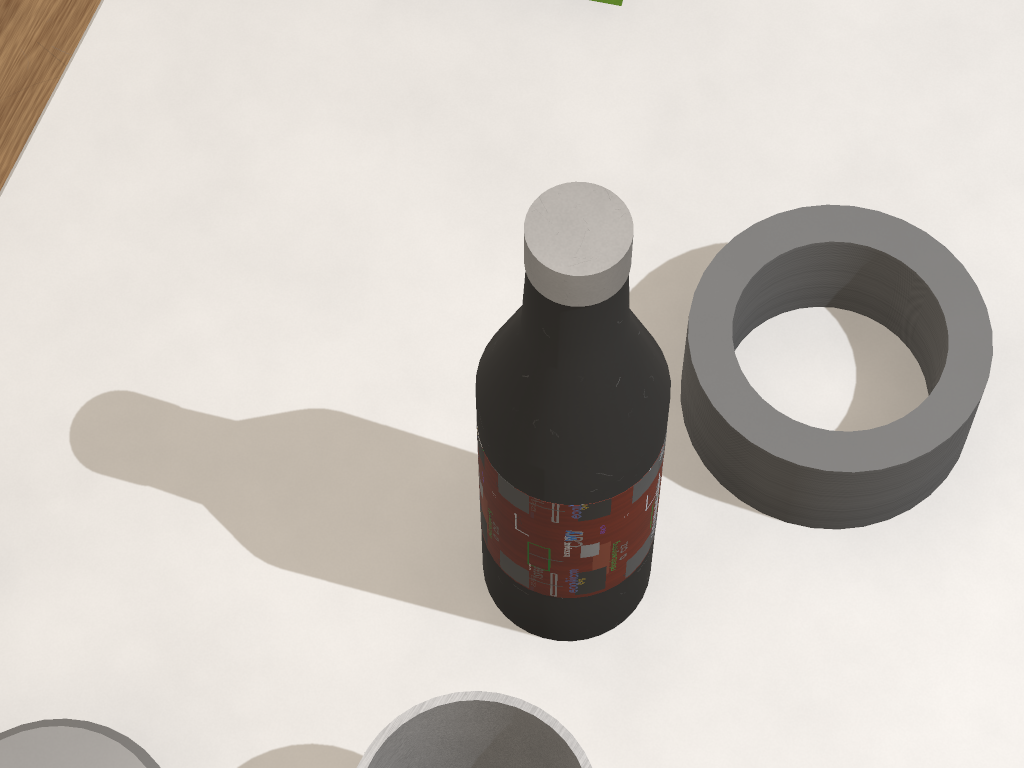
The bottle at (571, 426) appears at a camera distance of 72.3 centimeters.
The surface at (286, 94) appears at a camera distance of 96.5 centimeters.
The surface at (902, 447) appears at a camera distance of 83.9 centimeters.
The surface at (780, 373) appears at a camera distance of 90.7 centimeters.
The surface at (530, 272) appears at a camera distance of 67.4 centimeters.
